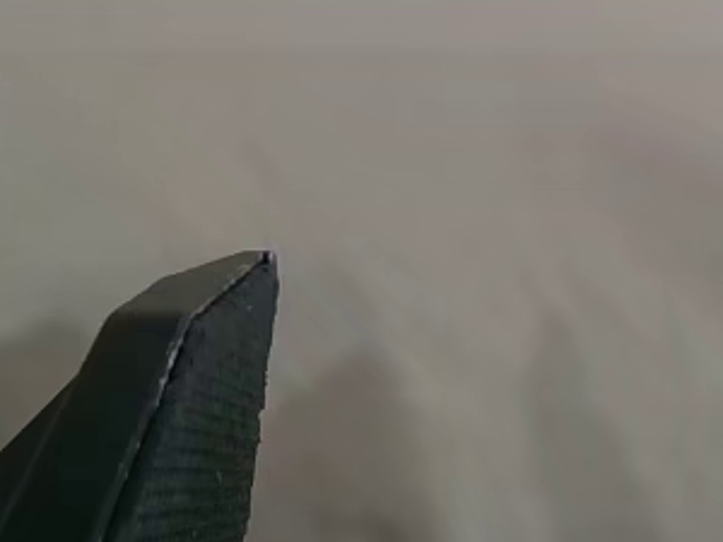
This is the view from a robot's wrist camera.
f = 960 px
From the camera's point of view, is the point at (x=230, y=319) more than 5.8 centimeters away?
yes
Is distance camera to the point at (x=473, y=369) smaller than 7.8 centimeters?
no
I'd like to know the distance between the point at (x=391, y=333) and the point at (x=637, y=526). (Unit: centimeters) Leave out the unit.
4.7
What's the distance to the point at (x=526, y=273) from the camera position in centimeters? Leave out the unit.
16.7
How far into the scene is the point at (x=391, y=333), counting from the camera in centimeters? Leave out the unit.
15.2
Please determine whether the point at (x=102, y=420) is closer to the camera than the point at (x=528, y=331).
yes
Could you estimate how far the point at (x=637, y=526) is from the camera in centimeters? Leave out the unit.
14.0
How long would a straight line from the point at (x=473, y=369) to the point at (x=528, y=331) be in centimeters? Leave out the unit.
1.4
